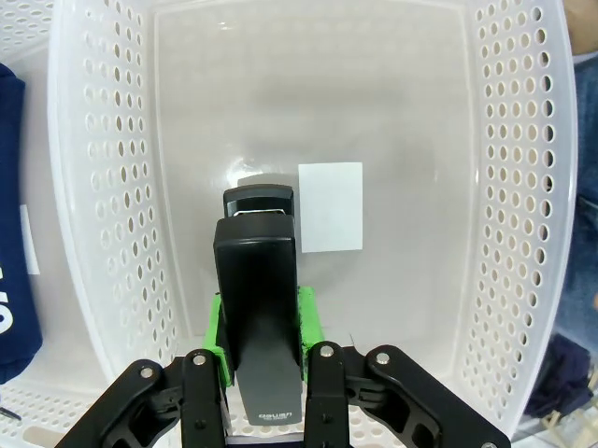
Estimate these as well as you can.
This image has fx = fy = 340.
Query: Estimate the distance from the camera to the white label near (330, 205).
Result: approx. 18.6 centimeters
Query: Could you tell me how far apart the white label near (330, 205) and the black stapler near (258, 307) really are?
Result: approx. 8.5 centimeters
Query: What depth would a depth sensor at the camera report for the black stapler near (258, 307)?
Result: approx. 11.9 centimeters
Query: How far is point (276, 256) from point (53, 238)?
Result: approx. 16.8 centimeters
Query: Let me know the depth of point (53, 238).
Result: approx. 18.1 centimeters
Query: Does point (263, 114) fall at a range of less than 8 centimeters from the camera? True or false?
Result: false
